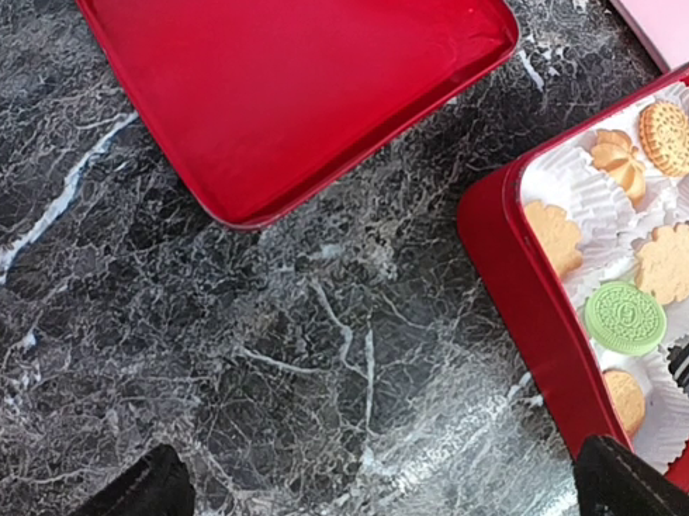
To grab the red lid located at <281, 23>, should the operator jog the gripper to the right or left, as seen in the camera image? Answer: left
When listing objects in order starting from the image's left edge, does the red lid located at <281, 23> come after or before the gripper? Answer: before
